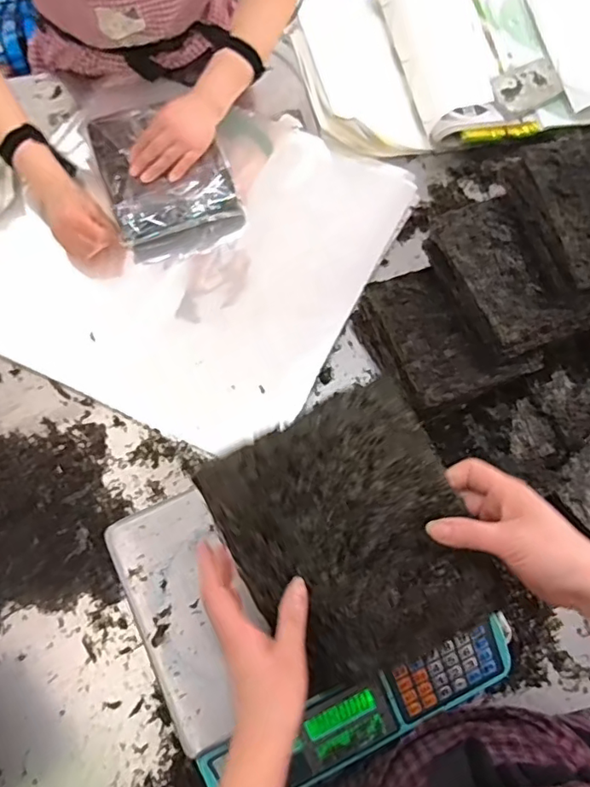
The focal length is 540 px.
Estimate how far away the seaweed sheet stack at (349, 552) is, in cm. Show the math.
Edge pixels: (289, 424), (415, 660)
True size ≈ 20.0 cm
Apparent size = √((415 - 289)² + (660 - 424)²) = 268 px
Distance = focal length × true size / apparent size = 540 × 20.0 / 268 = 40.3 cm
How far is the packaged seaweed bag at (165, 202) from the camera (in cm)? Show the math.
Edge pixels: (141, 108), (186, 255)
True size ≈ 23.9 cm
Apparent size = √((186 - 141)² + (255 - 108)²) = 154 px
Distance = focal length × true size / apparent size = 540 × 23.9 / 154 = 83.8 cm
